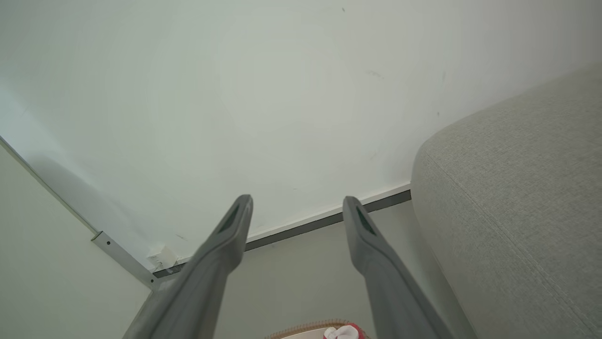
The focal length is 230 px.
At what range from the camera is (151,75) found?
62.8 centimetres

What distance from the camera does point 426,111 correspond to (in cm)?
63.2

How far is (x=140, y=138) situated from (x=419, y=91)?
0.84 m

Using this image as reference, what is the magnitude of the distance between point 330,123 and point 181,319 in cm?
66.2

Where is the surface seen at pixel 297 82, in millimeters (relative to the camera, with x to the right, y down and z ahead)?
(-6, -281, 616)

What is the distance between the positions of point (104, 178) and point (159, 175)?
0.22m

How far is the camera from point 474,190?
0.29 metres

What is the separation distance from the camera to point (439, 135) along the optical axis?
418 millimetres

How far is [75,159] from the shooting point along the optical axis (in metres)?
0.79

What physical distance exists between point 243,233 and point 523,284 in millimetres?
275

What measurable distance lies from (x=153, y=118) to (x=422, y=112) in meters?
0.79

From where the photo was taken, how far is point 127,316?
2.581 ft

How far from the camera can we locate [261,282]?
2.628ft

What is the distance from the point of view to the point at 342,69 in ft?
1.94

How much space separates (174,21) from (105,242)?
2.454ft

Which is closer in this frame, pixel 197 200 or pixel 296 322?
pixel 296 322

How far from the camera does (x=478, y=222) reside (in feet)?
0.90

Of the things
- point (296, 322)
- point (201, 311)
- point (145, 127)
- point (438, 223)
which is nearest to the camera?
point (201, 311)

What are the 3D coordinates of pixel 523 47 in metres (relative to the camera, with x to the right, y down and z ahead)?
(0.551, -0.344, 0.527)

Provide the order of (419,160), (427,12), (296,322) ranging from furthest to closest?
(296,322) → (427,12) → (419,160)

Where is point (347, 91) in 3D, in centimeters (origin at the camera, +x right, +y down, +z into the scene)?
(12.9, -26.0, 61.9)

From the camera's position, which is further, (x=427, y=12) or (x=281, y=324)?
(x=281, y=324)

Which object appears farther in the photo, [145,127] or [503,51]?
[145,127]
